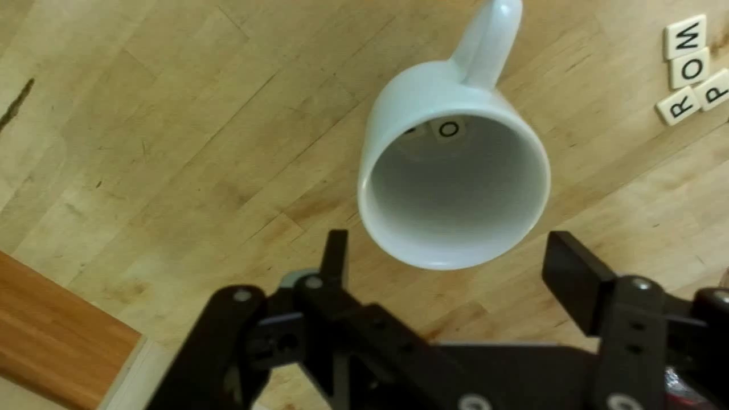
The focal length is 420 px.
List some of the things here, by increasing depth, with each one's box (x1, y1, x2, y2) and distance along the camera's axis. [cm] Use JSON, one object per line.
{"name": "white mug", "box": [358, 0, 550, 270], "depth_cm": 25.6}
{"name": "brown wooden board", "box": [0, 252, 140, 409], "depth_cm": 180.8}

